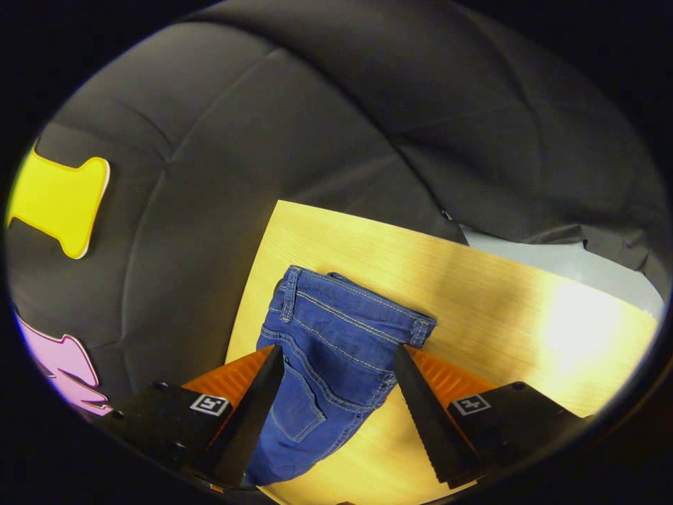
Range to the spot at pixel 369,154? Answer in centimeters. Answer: 37.1 cm
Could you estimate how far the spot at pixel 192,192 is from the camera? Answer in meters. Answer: 0.265 m
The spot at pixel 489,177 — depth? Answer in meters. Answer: 0.286 m
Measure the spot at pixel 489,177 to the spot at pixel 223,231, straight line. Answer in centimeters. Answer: 44.4 cm
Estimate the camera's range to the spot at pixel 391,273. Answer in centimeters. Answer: 19.8 cm
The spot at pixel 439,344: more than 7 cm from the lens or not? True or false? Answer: true
